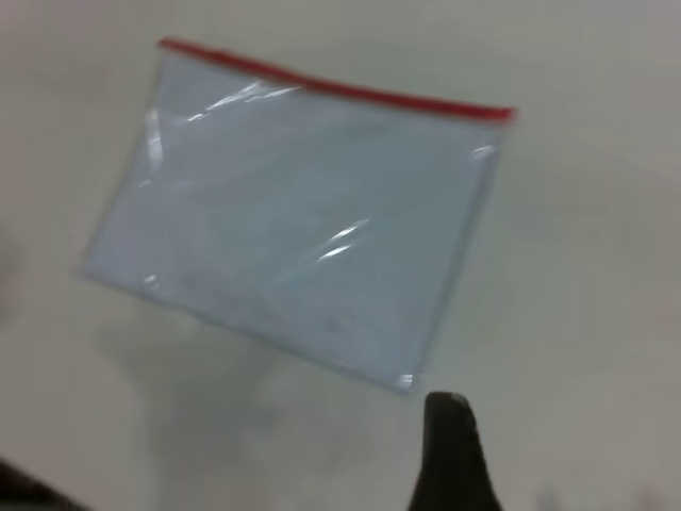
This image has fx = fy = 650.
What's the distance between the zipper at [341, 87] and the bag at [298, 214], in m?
0.120
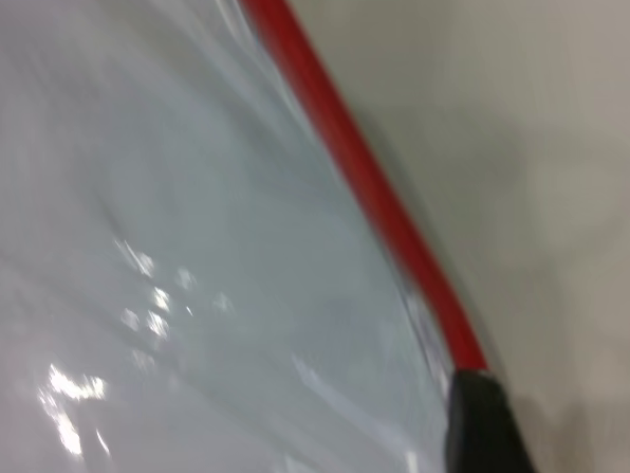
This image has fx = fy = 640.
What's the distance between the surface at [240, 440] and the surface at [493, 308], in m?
0.094
